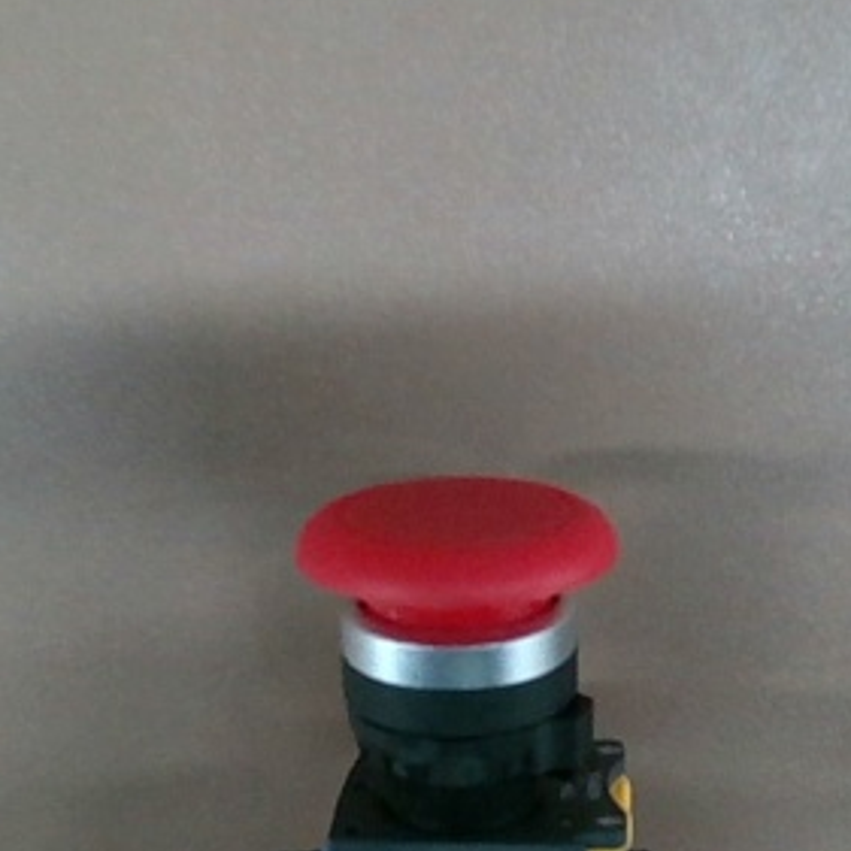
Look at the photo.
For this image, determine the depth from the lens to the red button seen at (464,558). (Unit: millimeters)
132 mm
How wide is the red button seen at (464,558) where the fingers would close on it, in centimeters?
3.7 cm
